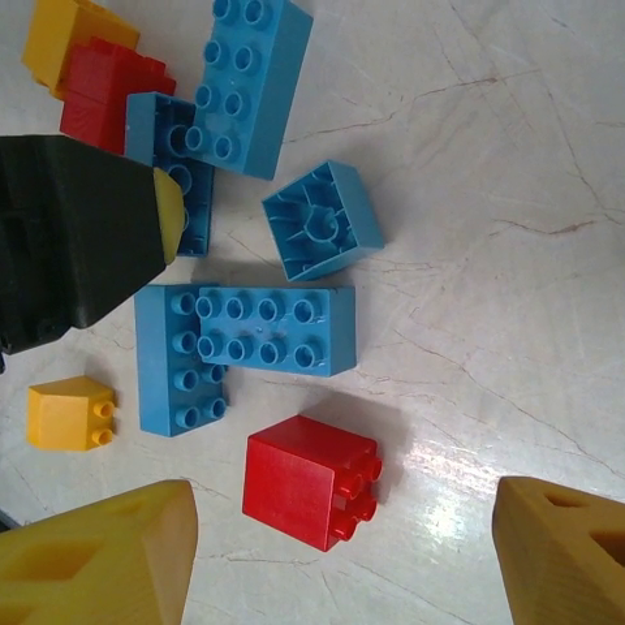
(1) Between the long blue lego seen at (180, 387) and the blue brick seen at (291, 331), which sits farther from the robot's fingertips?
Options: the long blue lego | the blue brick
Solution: the long blue lego
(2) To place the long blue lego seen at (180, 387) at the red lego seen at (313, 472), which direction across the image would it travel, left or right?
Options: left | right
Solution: right
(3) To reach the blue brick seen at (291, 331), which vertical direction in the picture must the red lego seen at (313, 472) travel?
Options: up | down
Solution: up
